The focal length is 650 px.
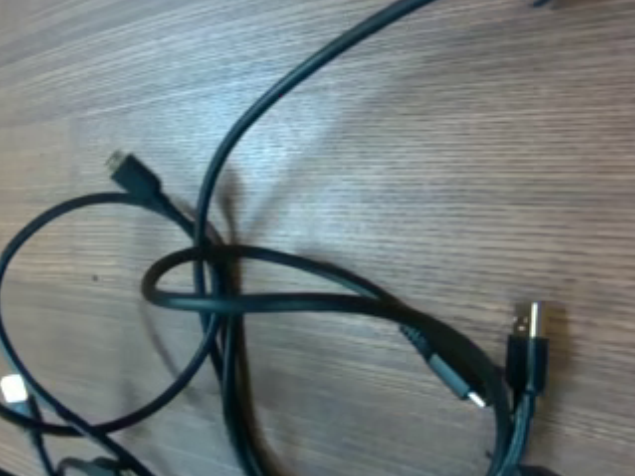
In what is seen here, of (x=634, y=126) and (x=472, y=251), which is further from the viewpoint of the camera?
(x=472, y=251)

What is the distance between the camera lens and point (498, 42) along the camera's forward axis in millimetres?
250

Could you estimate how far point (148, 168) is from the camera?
0.339m

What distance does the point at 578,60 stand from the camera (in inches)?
9.36

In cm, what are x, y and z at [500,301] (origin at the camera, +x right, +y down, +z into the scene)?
(6.6, 2.4, 25.1)

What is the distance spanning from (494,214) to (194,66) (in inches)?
6.45

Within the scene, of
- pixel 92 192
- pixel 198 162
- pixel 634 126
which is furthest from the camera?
pixel 92 192

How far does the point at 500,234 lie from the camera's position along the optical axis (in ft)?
0.824

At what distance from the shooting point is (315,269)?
0.286 m

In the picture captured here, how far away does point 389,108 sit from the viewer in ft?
0.890

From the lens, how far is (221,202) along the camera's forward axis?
31.5cm

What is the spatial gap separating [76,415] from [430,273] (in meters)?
0.233

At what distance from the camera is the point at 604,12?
0.234 m

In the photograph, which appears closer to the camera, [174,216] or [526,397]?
[526,397]

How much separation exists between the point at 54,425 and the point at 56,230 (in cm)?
12.1

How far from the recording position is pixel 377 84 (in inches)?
10.77

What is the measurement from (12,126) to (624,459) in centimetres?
37.4

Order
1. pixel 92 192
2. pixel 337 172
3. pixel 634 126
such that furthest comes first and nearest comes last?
pixel 92 192 → pixel 337 172 → pixel 634 126

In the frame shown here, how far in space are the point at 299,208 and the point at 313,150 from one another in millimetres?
26

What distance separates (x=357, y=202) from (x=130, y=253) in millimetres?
139

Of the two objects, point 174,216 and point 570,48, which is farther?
point 174,216

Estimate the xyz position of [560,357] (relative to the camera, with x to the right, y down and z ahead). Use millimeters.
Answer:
(83, 42, 242)

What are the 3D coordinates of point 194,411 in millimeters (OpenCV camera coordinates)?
(-64, 90, 326)
